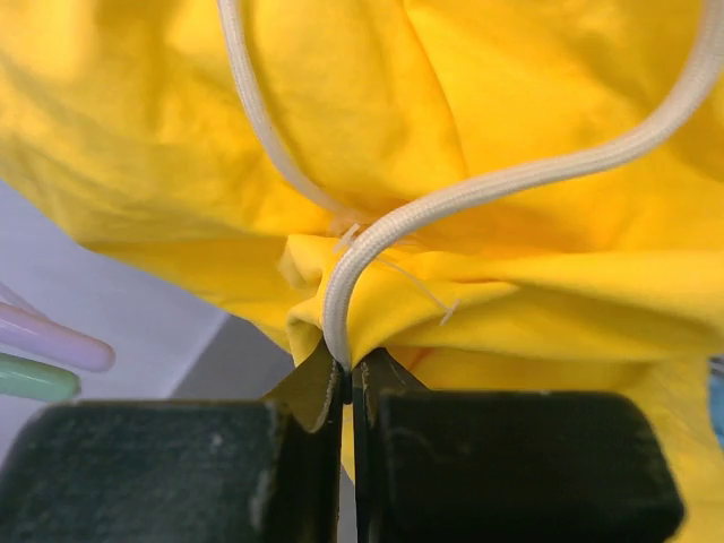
[request] Tell me the distance from the viewpoint to the point at column 630, row 431. Measure in millimeters. Just the number.
[reply] 33
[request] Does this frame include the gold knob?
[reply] no
[request] Can you see the white drawstring?
[reply] yes
